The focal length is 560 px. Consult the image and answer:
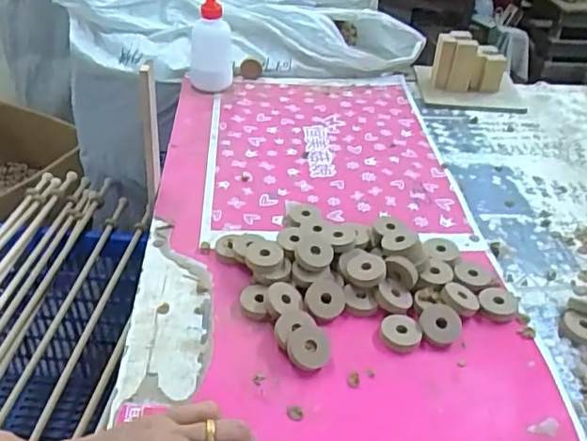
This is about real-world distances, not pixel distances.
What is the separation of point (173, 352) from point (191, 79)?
19.95 inches

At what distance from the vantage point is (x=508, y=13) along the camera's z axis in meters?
2.10

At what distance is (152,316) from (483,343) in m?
0.29

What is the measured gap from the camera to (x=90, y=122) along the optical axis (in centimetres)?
101.8

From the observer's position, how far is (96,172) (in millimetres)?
1117

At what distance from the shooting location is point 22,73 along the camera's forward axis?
1595 millimetres

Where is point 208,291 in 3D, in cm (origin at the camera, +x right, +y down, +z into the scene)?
(-7.7, 6.4, 50.9)

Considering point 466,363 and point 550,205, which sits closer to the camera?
point 466,363

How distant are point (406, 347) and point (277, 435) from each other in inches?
5.24

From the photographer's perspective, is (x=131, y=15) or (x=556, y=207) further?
(x=131, y=15)

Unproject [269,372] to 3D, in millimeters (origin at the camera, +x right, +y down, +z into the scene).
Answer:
(-19, 121, 446)

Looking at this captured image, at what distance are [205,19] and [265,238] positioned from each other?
39.7 centimetres

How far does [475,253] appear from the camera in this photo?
572 millimetres

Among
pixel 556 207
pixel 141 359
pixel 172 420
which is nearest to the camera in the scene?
pixel 172 420

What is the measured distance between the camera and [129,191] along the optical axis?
42.79 inches

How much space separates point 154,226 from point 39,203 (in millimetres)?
508

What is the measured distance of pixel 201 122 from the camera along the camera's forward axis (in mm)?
754

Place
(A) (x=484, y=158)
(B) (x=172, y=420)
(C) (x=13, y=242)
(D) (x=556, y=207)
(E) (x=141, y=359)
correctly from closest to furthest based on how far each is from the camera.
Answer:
(B) (x=172, y=420)
(E) (x=141, y=359)
(D) (x=556, y=207)
(A) (x=484, y=158)
(C) (x=13, y=242)

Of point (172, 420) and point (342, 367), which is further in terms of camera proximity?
point (342, 367)

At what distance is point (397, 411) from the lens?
0.43 m

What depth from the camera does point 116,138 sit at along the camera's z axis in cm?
101.2

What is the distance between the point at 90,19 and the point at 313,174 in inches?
19.54

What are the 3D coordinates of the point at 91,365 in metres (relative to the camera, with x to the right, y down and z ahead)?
(-0.397, 0.284, 1.103)
